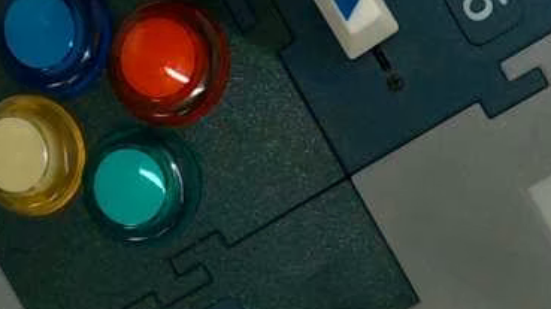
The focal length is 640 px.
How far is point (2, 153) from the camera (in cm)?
16.8
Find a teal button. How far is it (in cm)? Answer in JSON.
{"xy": [132, 188], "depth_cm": 16.4}
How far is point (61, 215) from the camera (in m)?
0.176
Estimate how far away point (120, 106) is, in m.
0.169
